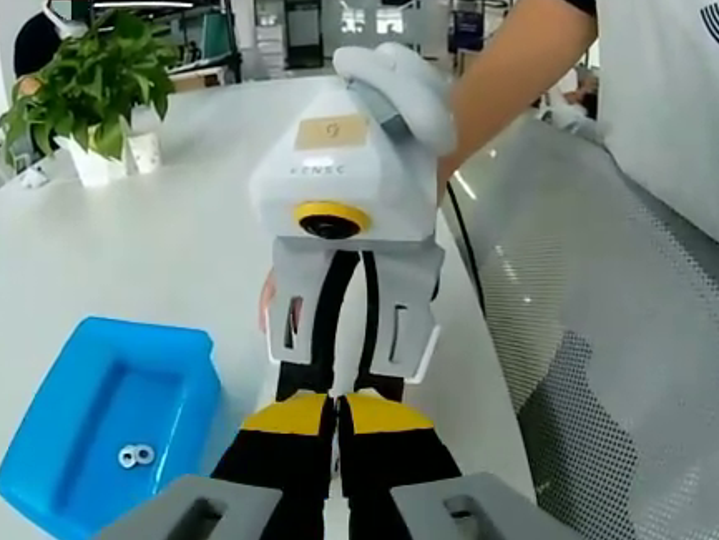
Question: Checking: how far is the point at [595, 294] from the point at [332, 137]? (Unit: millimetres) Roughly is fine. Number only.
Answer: 234

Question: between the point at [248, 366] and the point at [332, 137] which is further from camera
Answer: point at [248, 366]

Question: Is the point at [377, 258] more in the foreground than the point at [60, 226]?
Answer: Yes

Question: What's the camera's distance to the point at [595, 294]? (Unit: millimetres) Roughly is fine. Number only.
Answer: 228

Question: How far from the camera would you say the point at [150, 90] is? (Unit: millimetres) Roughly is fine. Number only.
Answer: 478

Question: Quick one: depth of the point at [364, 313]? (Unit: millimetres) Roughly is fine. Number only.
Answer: 306

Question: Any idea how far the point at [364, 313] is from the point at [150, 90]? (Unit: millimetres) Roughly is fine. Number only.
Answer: 538

